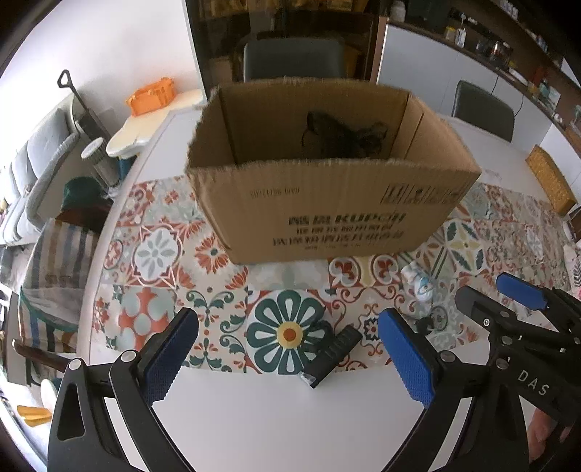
> When you look at this picture and think about how far things are from the camera, which would you say is nearer, the point at (236, 377) or the point at (398, 183)?
The point at (398, 183)
> Camera-to-point at (237, 379) range? [cm]
About 19.8cm
> Given the counter at pixel (254, 418) and the point at (200, 300), return the one closer to the camera.
The counter at pixel (254, 418)
